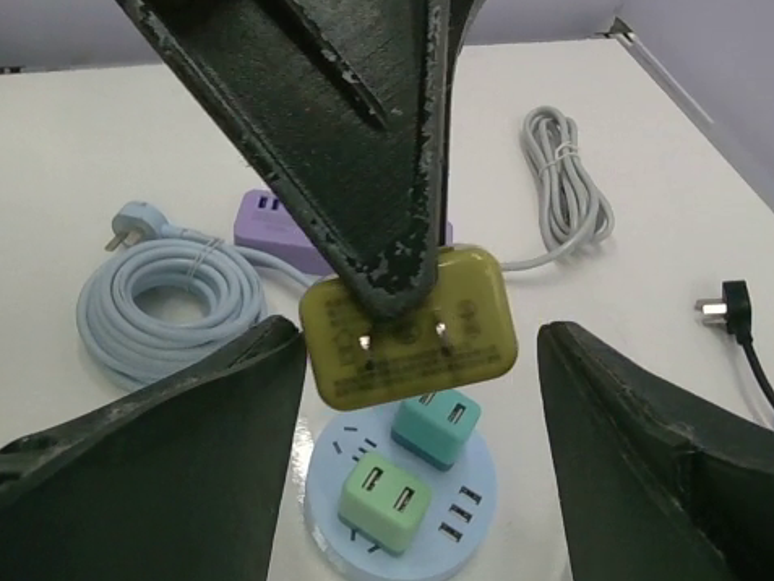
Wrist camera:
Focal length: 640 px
(1) can you tell me if the yellow plug seen at [458, 341] is down or up from the green plug seen at [387, 502] in the picture?
Solution: Up
(2) Toward the teal plug seen at [432, 426]: does the yellow plug seen at [458, 341] go closer to the camera or farther from the camera?
Solution: Farther
(3) Which sideways direction is toward the round blue socket hub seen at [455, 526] for the gripper, left or right?
Solution: Right
(4) If I jog the gripper right, will it be heading toward the green plug seen at [387, 502]?
Solution: No
